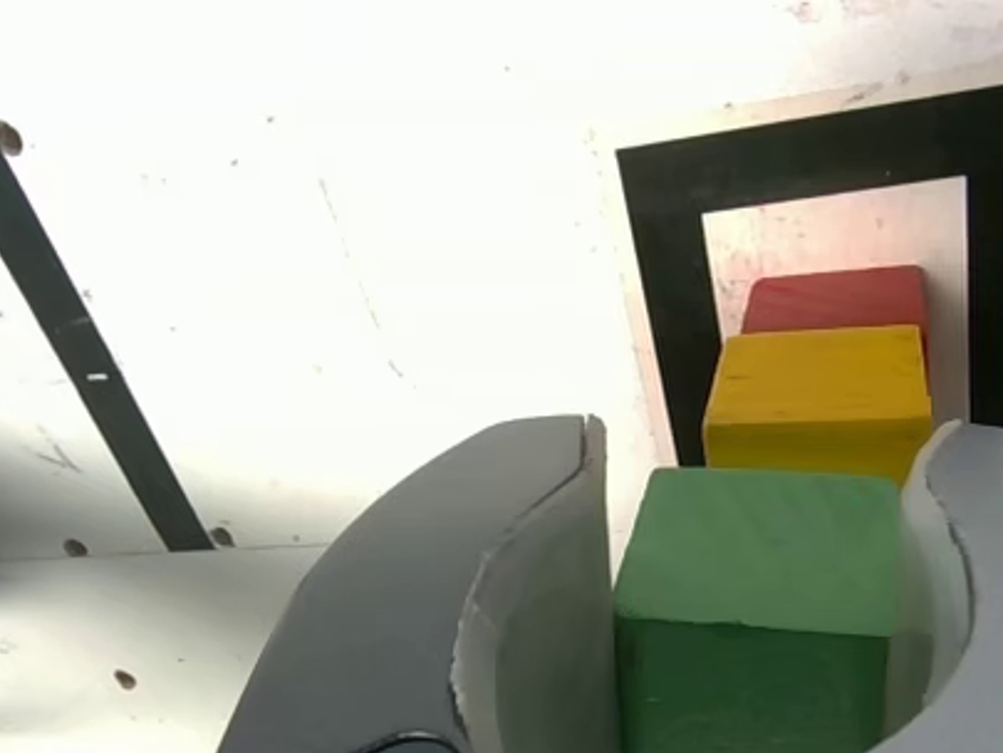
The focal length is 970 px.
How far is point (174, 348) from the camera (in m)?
0.292
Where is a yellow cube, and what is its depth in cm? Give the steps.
Pixel: (816, 402)
Opposite edges: (709, 404), (929, 404)
Span in pixels = 929 − 709 = 220 px
Actual span ≈ 4.0 cm
Depth = focal length × actual span ÷ span in pixels = 970 × 4.0 ÷ 220 = 17.6 cm
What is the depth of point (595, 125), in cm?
22.9
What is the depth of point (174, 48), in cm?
23.8
